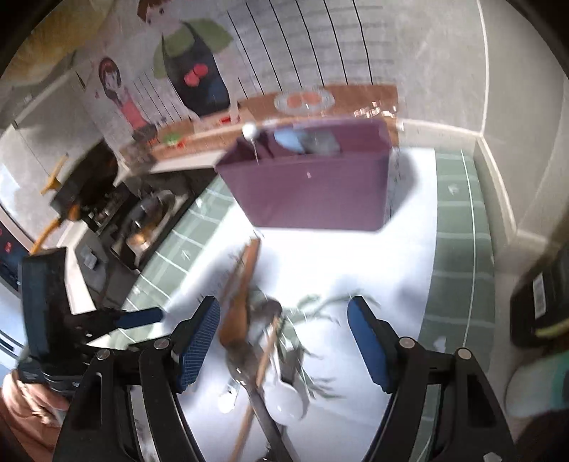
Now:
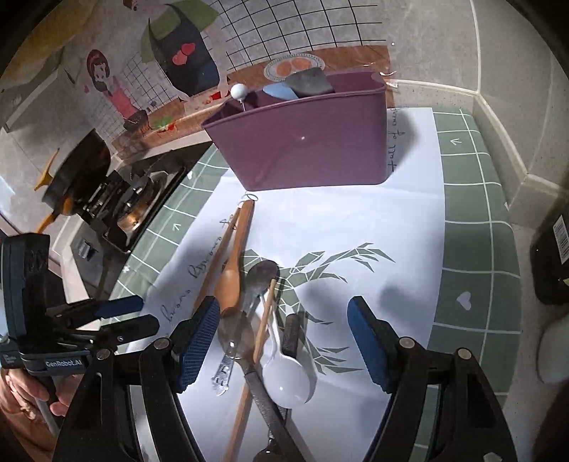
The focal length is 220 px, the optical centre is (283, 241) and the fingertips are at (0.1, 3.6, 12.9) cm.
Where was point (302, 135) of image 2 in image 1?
[308, 188]
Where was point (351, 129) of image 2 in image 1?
[354, 187]
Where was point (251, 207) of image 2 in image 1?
[258, 245]
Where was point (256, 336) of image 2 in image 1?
[259, 364]
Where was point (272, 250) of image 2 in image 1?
[276, 290]
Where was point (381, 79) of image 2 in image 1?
[387, 132]
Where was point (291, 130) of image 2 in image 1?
[298, 182]
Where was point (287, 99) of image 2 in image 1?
[295, 152]
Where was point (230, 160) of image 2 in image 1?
[239, 199]
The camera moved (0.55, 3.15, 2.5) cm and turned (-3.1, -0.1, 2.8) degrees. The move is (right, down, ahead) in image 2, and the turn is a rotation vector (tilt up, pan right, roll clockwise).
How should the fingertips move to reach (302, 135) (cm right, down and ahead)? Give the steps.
Same point in image 1: (308, 188)
Lens distortion: too large to triangulate
Depth ~ 18.4 cm
Right of the camera ~ 1.7 cm
Down from the camera ~ -9.7 cm
Offset = (right, down, depth) - fingertips = (1.7, -9.7, 18.4) - (0.1, 3.6, 12.9) = (1.6, -13.3, 5.5) cm
If I closed now, would that point be between the fingertips? no
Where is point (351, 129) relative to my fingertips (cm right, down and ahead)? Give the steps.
Same point in image 1: (354, 187)
Lens distortion: too large to triangulate
Depth ~ 16.4 cm
Right of the camera ~ 5.8 cm
Down from the camera ~ -9.6 cm
Offset = (right, down, depth) - fingertips = (5.8, -9.6, 16.4) - (0.1, 3.6, 12.9) = (5.7, -13.2, 3.5) cm
If I closed now, would that point be between the fingertips? no
